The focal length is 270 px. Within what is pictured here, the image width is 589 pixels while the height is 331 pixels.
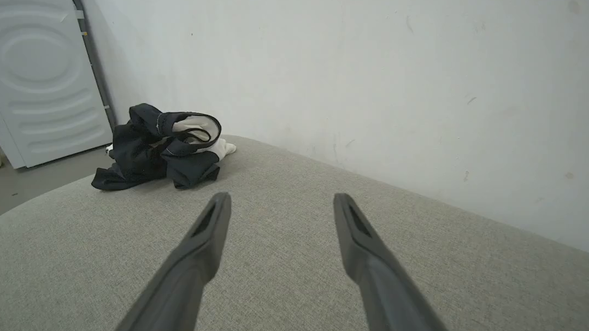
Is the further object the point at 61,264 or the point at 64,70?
the point at 64,70

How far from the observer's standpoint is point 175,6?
80.6 centimetres

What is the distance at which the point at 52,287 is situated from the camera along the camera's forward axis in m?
0.25

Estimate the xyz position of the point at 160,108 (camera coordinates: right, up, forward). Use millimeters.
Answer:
(-571, 242, 1120)

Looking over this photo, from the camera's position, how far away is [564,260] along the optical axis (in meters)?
0.29

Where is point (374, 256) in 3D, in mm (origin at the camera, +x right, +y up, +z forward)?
(22, -26, 77)

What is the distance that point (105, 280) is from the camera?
249 millimetres

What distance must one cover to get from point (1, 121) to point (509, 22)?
5.799 ft

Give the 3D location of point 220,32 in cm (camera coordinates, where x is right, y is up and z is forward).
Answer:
(-20.4, 36.3, 72.8)

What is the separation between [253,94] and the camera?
73.6 cm

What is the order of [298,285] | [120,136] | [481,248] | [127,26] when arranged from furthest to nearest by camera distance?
[127,26]
[120,136]
[481,248]
[298,285]

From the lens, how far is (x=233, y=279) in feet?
0.80

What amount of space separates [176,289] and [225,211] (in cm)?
3.5

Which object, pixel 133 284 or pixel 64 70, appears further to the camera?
pixel 64 70

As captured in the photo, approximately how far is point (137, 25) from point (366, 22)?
0.92m

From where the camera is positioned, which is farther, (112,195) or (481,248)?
(112,195)

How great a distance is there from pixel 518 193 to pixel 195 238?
0.52 meters

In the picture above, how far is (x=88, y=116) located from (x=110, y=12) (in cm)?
57.8

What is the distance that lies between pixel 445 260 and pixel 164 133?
1.237ft

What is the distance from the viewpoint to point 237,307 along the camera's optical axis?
0.22 m

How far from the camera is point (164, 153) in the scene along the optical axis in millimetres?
372

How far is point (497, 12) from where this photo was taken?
371 mm

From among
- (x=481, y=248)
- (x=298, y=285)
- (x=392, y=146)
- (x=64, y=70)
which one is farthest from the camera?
(x=64, y=70)
